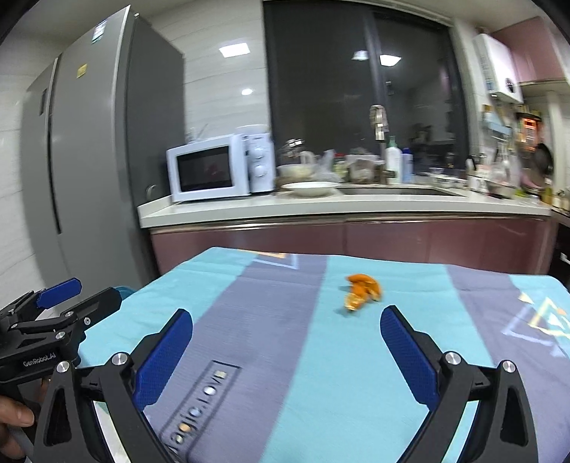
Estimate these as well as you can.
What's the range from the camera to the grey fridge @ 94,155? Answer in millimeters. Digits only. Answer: 630
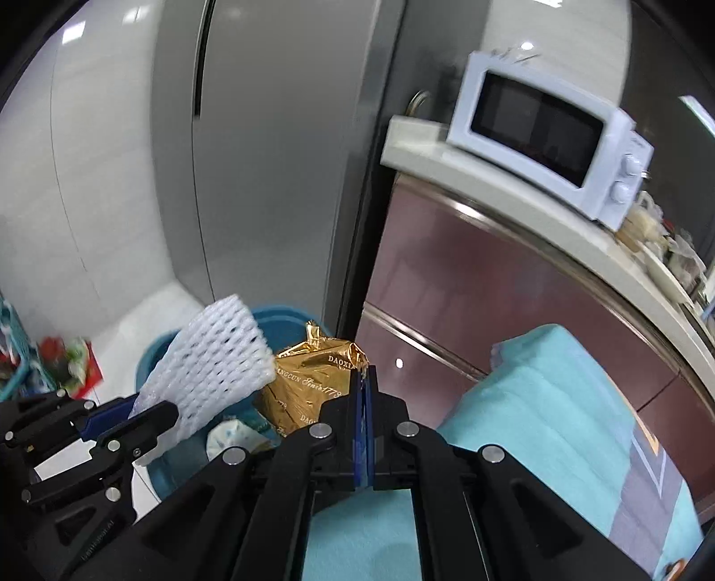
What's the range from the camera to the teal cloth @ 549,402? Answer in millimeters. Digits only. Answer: 192
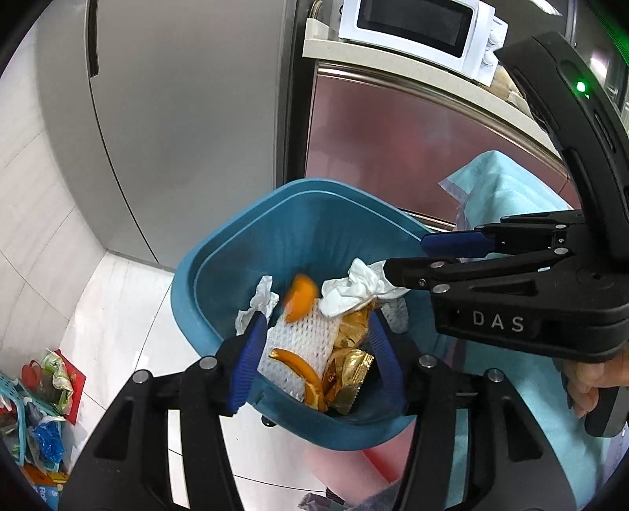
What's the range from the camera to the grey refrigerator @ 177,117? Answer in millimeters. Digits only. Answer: 396
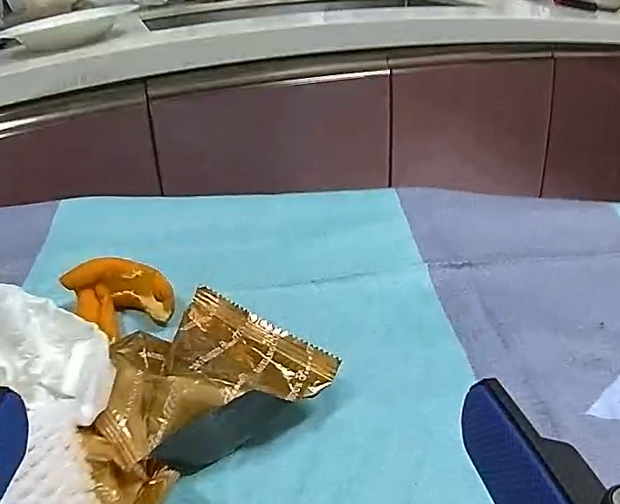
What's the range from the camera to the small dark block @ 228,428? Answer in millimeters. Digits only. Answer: 202
